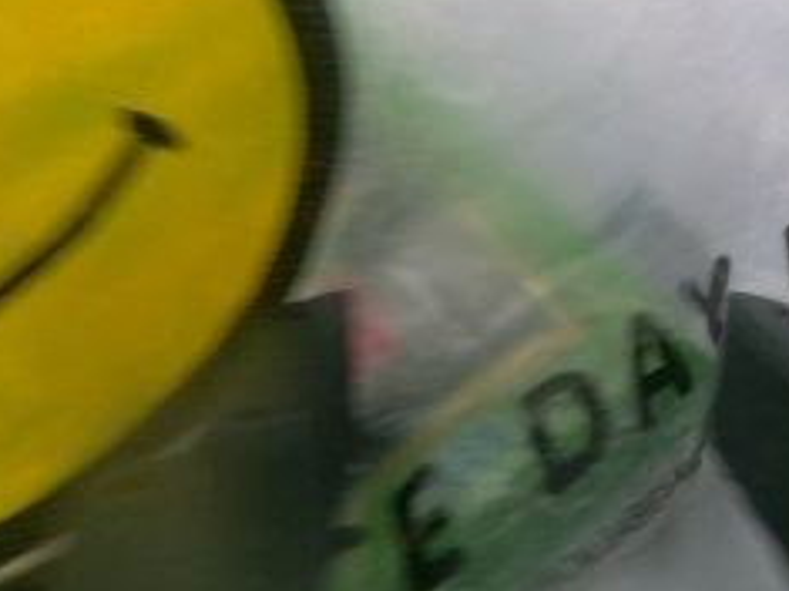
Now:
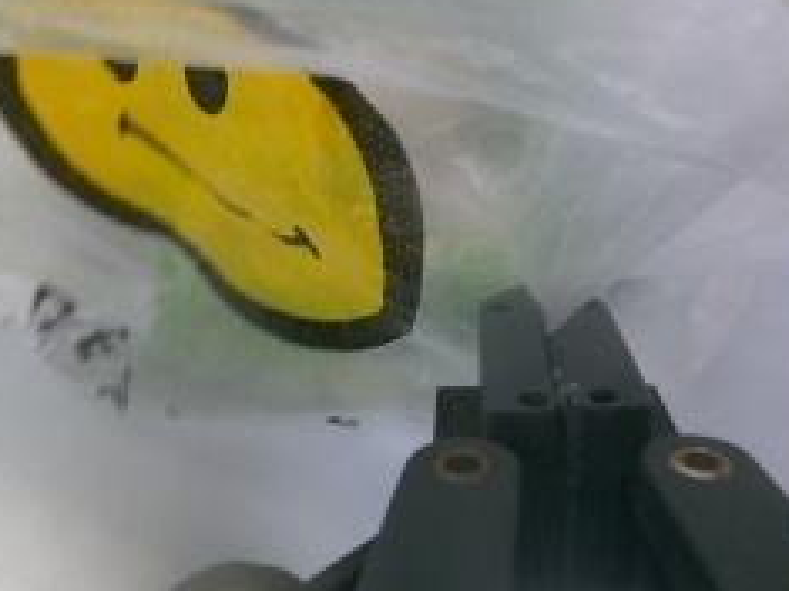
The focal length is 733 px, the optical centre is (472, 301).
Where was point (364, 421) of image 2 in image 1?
out of view
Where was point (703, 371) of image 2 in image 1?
out of view
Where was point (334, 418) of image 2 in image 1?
out of view
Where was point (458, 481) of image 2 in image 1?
on the gripper
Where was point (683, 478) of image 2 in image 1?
on the gripper
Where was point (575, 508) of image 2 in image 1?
moved
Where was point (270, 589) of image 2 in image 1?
on the gripper
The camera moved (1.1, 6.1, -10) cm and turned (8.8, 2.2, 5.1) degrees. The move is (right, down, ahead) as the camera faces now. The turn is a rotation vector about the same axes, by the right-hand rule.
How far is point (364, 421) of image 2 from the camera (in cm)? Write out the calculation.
Match in image 1: out of view, so can't triangulate
Estimated depth ~ 19.2 cm
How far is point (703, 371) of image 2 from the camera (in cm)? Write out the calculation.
Match in image 1: out of view, so can't triangulate
Estimated depth ~ 18.8 cm
